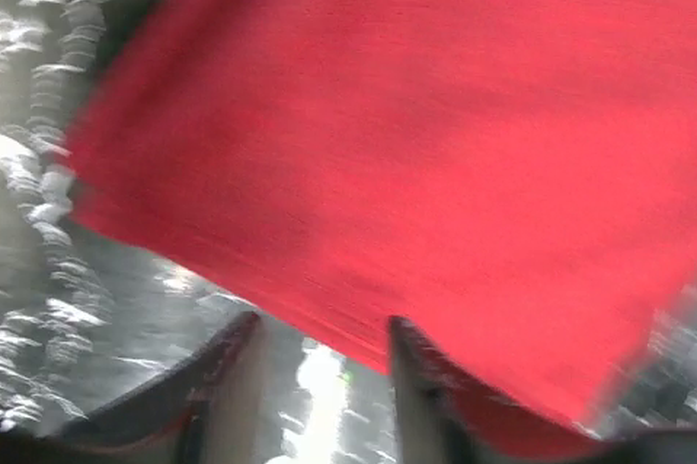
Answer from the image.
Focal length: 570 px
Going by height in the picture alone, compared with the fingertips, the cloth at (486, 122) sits higher.
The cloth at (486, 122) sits 0.09 meters from the gripper's fingertips.
